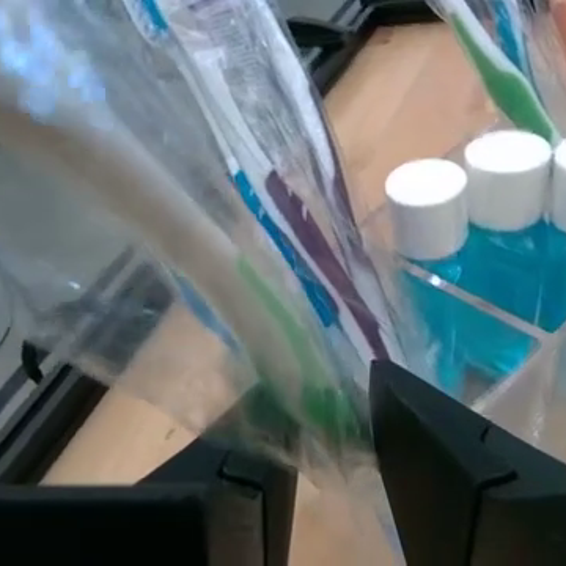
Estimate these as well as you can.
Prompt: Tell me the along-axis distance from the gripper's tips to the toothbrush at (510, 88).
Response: 6.5 centimeters from the fingertips.

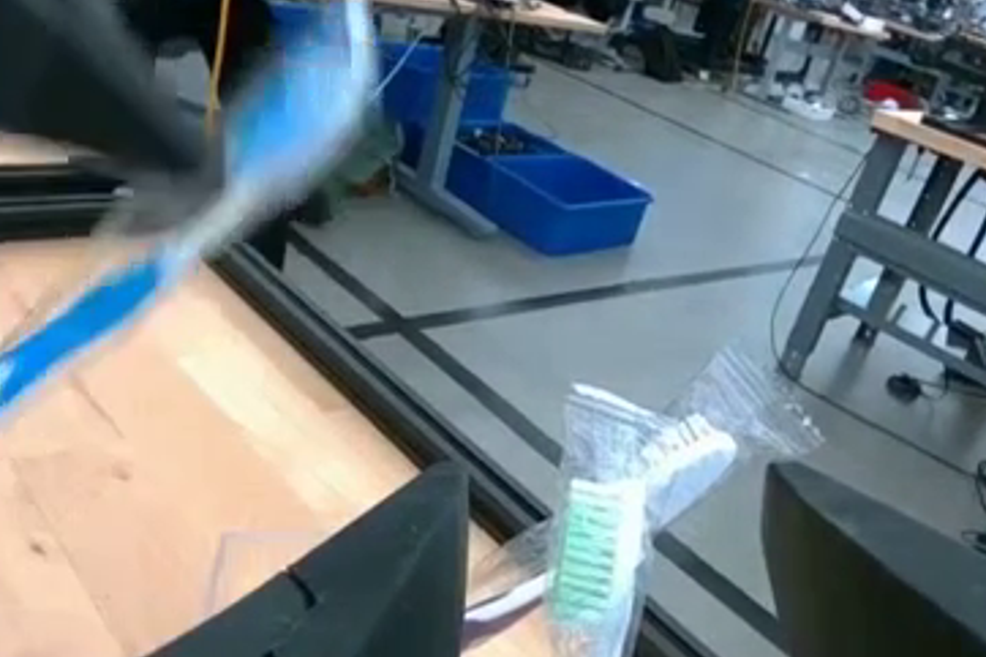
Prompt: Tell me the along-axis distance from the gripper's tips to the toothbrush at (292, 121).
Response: 9.9 centimeters from the fingertips.

